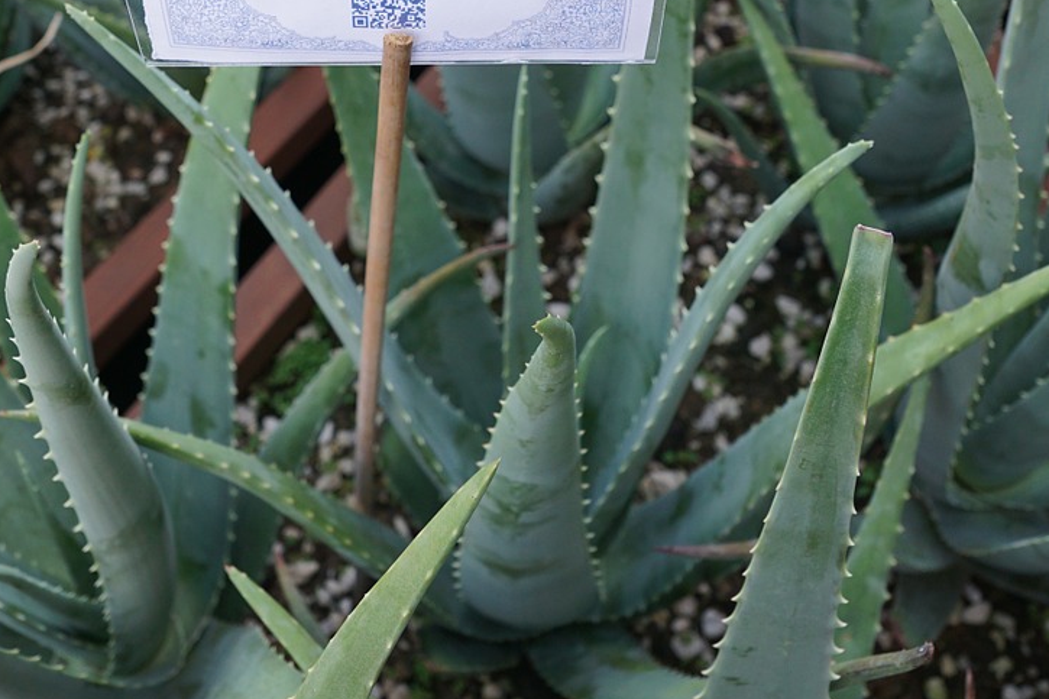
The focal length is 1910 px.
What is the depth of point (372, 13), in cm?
65.4
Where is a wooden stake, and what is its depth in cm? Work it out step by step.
Location: (378, 253)
Edge pixels: (359, 505), (397, 32)
Apparent span = √((397 - 359)² + (505 - 32)²) = 475 px
Real span ≈ 17.2 cm
Distance = focal length × real span / apparent span = 1910 × 17.2 / 475 = 69.2 cm
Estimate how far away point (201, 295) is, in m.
0.81
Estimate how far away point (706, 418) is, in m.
1.00
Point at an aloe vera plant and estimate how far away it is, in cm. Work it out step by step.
Location: (599, 395)
Edge pixels: (81, 23), (887, 534)
Apparent span = √((887 - 81)² + (534 - 23)²) = 954 px
Real span ≈ 39.0 cm
Distance = focal length × real span / apparent span = 1910 × 39.0 / 954 = 78.1 cm
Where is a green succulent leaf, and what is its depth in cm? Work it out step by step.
Location: (201, 346)
Edge pixels: (185, 624), (219, 68)
Apparent span = √((219 - 185)² + (624 - 68)²) = 557 px
Real span ≈ 23.5 cm
Distance = focal length × real span / apparent span = 1910 × 23.5 / 557 = 80.6 cm
